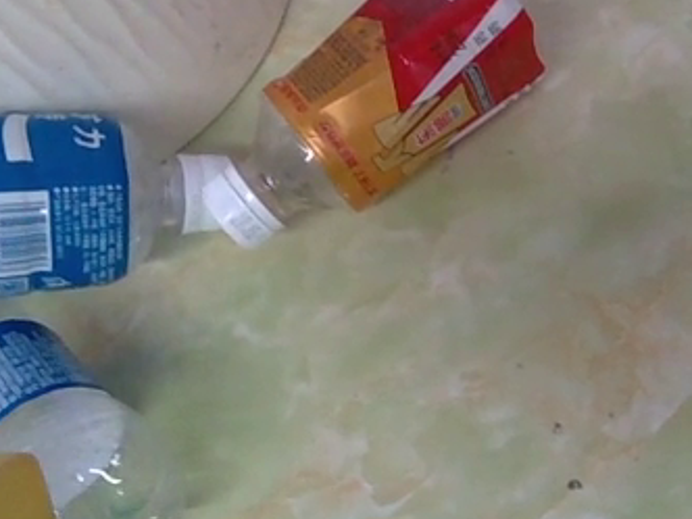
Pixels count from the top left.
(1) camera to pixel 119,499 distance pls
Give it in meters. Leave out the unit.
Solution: 0.283
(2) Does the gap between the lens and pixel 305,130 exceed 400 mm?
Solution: no
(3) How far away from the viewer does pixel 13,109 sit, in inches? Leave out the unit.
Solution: 12.0
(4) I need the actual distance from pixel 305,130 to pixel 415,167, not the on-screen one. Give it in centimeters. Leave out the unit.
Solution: 4.6
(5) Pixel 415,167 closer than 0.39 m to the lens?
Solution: yes
